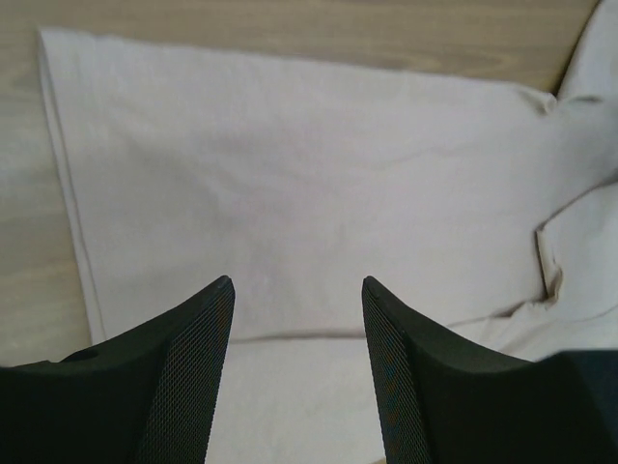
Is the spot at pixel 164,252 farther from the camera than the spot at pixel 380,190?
no

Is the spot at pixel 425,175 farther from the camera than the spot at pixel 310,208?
yes

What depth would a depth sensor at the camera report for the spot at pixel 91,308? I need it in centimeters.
21.2 centimeters

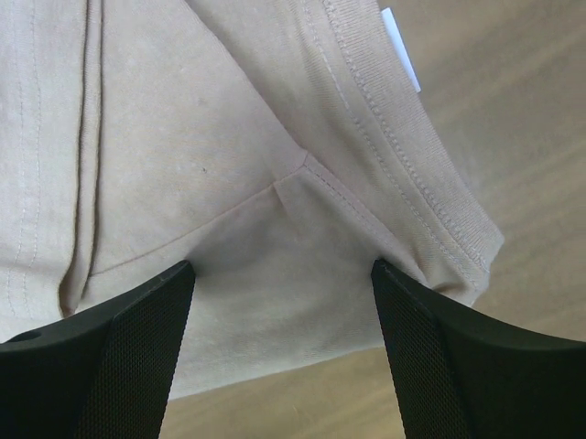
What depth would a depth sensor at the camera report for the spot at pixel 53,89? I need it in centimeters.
13.4 centimeters

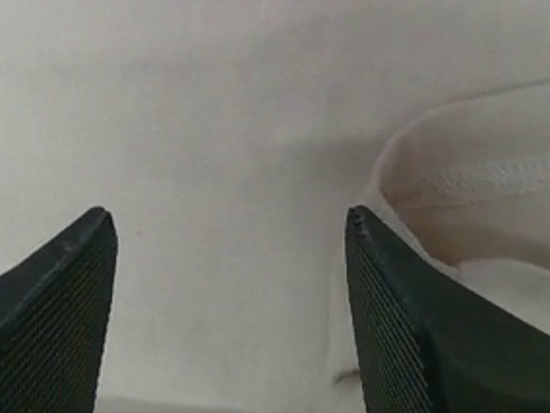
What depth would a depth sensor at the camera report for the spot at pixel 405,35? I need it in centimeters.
17.4 centimeters

